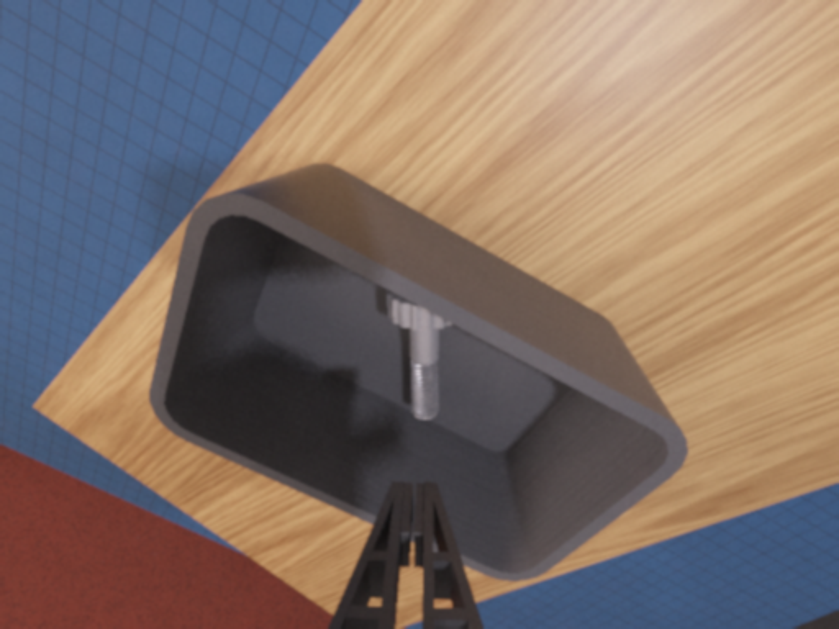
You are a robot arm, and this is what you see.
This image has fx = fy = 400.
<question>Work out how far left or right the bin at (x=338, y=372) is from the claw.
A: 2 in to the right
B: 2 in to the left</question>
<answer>B</answer>
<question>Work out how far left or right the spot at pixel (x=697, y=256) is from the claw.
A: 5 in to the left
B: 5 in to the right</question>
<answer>B</answer>
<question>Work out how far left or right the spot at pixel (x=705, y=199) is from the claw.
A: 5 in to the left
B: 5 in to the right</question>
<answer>B</answer>
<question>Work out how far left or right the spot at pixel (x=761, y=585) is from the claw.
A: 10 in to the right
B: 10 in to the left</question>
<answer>A</answer>
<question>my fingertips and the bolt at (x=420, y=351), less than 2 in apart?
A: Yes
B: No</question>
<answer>B</answer>
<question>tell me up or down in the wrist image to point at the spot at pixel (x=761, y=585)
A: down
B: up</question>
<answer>A</answer>
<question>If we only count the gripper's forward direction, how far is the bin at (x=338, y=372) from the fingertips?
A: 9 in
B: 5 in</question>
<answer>B</answer>
